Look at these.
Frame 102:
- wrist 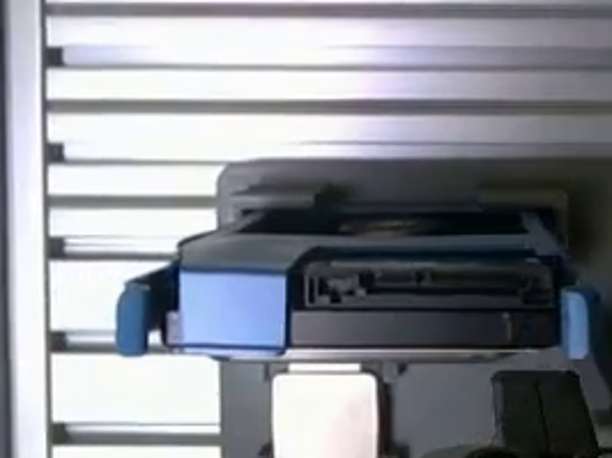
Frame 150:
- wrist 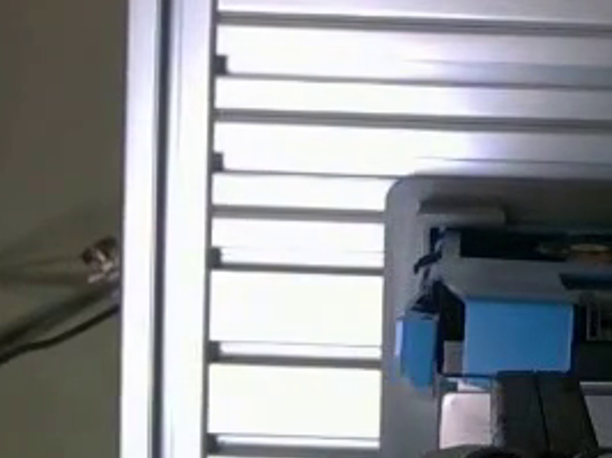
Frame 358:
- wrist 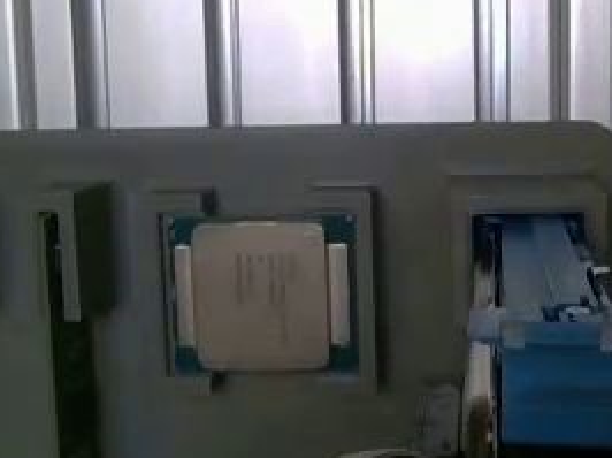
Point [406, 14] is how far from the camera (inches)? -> 10.2 in
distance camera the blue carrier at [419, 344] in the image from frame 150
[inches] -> 8.7 in
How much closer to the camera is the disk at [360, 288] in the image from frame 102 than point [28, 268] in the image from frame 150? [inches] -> 40.8 in
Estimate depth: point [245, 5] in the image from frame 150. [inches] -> 14.9 in
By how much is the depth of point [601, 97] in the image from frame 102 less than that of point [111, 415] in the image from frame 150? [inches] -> 36.0 in
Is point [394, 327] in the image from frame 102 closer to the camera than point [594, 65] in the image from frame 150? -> Yes
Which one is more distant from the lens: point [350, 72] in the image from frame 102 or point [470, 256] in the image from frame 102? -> Point [350, 72] in the image from frame 102
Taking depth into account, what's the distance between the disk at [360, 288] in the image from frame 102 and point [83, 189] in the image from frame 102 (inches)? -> 8.1 in
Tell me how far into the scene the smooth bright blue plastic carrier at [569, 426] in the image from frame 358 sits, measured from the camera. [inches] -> 4.7 in
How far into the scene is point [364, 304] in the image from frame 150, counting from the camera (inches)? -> 15.2 in
